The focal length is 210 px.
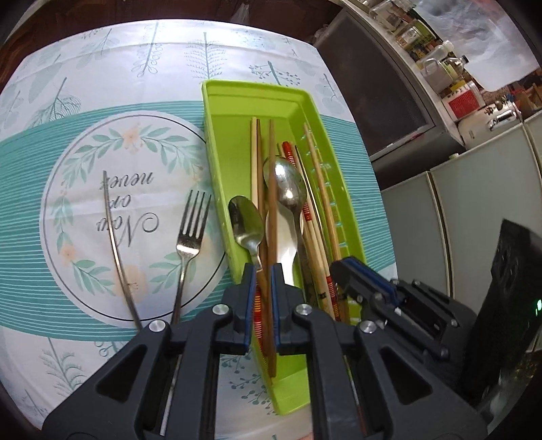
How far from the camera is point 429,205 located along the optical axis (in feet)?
1.370

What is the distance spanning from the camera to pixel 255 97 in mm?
192

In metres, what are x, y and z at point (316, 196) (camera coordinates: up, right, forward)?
(0.017, 0.054, 0.213)

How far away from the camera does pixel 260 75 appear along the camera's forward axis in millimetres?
249

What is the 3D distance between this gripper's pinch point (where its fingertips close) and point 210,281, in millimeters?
61

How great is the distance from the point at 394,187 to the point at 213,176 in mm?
553

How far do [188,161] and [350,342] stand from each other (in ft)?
0.609

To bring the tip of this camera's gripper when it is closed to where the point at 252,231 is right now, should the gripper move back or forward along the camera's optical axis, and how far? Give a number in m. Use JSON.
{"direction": "forward", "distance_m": 0.037}

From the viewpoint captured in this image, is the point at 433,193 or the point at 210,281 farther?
the point at 433,193

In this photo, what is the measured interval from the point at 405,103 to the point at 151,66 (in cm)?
58.6

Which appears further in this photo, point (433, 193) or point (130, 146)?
point (433, 193)

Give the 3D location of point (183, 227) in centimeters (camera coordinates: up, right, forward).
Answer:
(-1.2, -6.8, 16.5)

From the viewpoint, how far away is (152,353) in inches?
2.01

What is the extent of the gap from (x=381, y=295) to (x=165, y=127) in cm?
23.6

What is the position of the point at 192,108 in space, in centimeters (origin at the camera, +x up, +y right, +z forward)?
(11.3, -7.9, 19.6)

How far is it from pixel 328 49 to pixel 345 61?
11.5 centimetres

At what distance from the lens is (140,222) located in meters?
0.152

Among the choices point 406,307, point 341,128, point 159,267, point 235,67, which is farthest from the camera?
point 341,128

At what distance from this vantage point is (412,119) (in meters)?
0.411

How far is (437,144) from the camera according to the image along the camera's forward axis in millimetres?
381

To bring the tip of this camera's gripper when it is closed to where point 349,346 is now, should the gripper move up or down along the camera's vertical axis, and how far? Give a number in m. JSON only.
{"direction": "down", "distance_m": 0.017}

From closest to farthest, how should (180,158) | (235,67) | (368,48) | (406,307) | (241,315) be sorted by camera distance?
(241,315)
(406,307)
(180,158)
(235,67)
(368,48)

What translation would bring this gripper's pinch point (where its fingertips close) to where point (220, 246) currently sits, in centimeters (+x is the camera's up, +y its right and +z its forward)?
(0.6, -3.8, 4.4)

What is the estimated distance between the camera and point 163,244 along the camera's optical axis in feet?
0.512

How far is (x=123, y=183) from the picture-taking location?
0.501 ft

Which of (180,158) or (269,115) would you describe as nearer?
(180,158)

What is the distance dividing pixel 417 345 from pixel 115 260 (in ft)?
0.709
